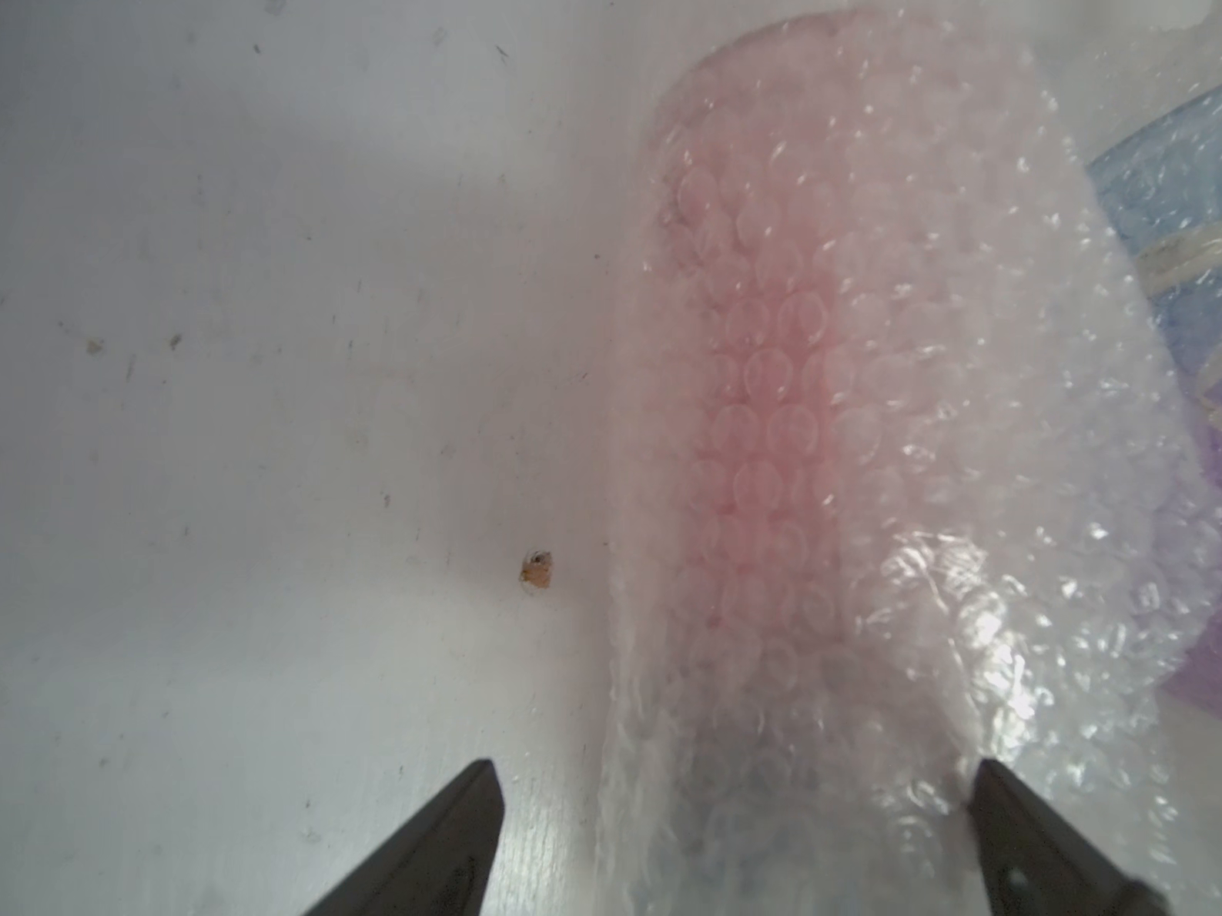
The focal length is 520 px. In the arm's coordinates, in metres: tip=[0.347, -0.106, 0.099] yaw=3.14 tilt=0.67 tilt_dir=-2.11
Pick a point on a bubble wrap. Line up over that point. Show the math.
Bubble wrap: pixel (883, 234)
Where the gripper would land: (597, 657)
Gap right in the image ≈ 0.027 m
Gap up in the image ≈ 0.087 m
Image right, in the arm's axes = (cos(yaw), sin(yaw)) = (cos(3.14), sin(3.14)) = (-1.000, 0.002)
Image up, in the arm's axes = (-sin(yaw), cos(yaw)) = (-0.002, -1.000)
Move = gap right × image right + gap up × image up = 0.027 × (-1.000, 0.002) + 0.087 × (-0.002, -1.000) = (-0.027, -0.087) m
New position = tip + move = (0.347, -0.106) + (-0.027, -0.087) = (0.320, -0.193) m
Length of the move = √((-0.027)² + (-0.087)²) = 0.091 m
Lined up before the move (within 0.02 m)? 0.091 ≥ 0.02, so no
